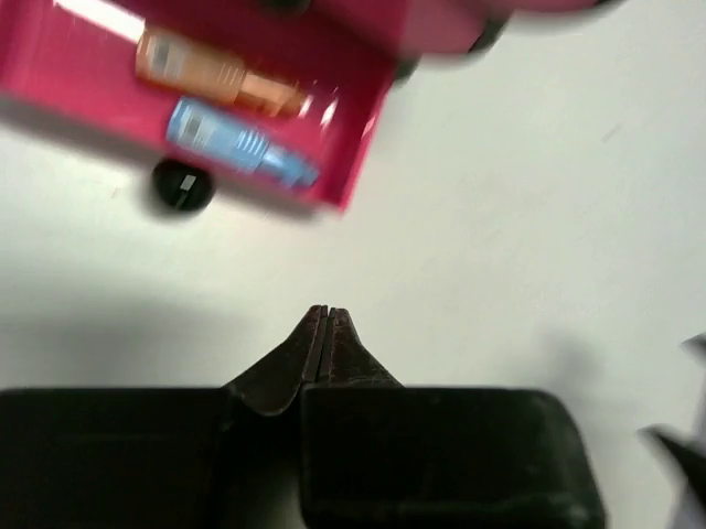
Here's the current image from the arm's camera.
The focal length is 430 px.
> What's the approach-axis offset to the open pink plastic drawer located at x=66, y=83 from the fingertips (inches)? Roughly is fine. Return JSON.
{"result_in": 4}
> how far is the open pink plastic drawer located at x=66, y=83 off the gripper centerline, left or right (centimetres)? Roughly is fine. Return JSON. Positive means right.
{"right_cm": -13}
